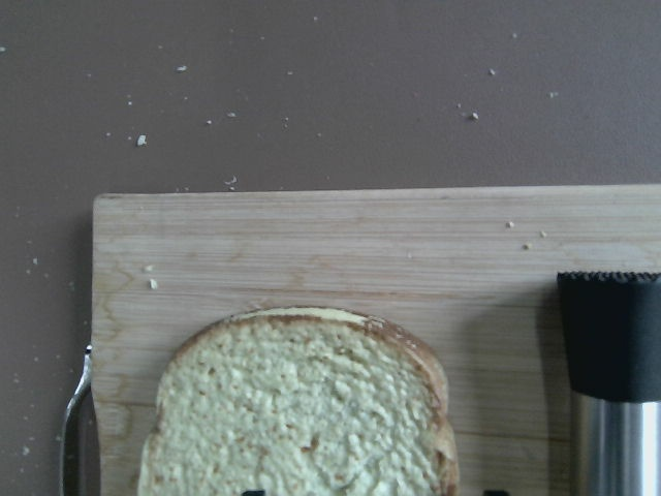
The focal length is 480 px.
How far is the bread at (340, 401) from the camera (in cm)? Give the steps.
Real size ≈ 10.2 cm
Edge pixels: (157, 401), (446, 401)
Size in pixels = 446 - 157 = 289 px
Distance from the camera = focal length × real size / size in pixels = 480 × 10.2 / 289 = 16.9 cm
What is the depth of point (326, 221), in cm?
18.2
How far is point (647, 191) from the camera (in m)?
0.163
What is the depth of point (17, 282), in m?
0.228
